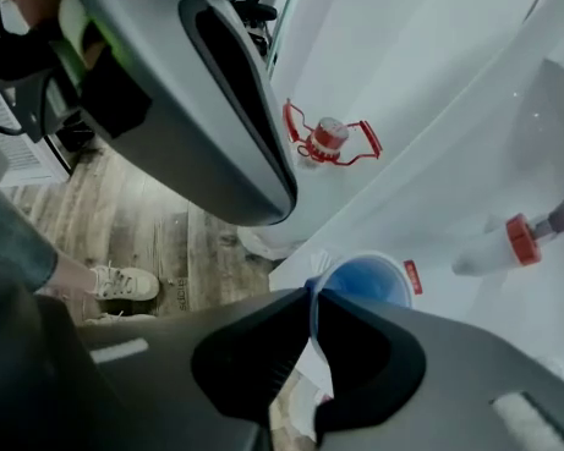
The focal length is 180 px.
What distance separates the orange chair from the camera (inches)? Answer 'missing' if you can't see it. missing
Which has the larger depth value, the point at 481,143 or the point at 329,80? the point at 329,80
